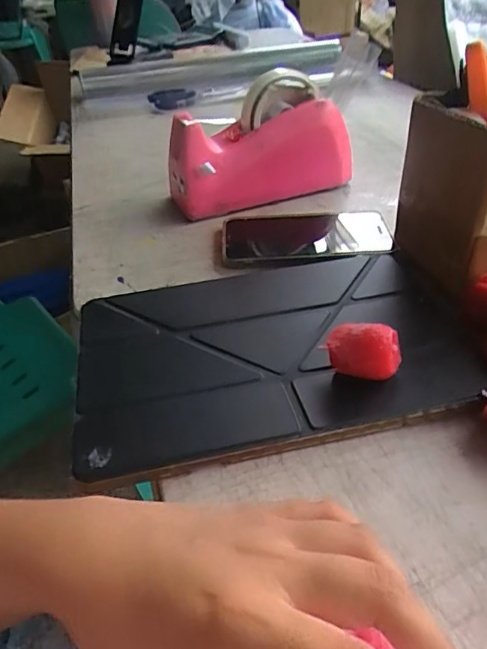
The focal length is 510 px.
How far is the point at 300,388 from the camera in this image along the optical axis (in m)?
0.33

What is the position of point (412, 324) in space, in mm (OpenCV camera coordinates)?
(127, 0, 383)

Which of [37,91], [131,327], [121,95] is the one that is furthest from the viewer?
[37,91]

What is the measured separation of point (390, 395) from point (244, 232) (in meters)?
0.29

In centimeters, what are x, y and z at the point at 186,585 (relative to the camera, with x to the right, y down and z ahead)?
(-1.9, 9.0, 17.5)

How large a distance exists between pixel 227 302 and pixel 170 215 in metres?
0.20

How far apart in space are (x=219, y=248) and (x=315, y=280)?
11.5cm

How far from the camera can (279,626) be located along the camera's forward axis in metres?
0.16

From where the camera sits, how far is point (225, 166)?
52.1cm

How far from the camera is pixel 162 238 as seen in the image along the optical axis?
0.51m

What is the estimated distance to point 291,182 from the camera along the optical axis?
1.833ft

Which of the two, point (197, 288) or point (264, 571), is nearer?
point (264, 571)

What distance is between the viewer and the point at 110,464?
0.938ft

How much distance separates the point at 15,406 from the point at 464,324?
0.71 meters

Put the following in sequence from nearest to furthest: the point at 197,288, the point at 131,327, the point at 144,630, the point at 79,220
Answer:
the point at 144,630 → the point at 131,327 → the point at 197,288 → the point at 79,220

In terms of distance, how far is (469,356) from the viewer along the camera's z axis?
0.33m

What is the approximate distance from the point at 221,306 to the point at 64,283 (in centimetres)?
128.4

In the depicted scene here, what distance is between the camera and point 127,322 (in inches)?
15.27

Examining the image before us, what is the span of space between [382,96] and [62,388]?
751 mm

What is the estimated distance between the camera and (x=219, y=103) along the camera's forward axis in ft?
3.29

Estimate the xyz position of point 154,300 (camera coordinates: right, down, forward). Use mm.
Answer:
(-73, -20, 416)

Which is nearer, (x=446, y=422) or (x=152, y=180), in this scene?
(x=446, y=422)

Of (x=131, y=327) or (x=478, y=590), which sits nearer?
(x=478, y=590)
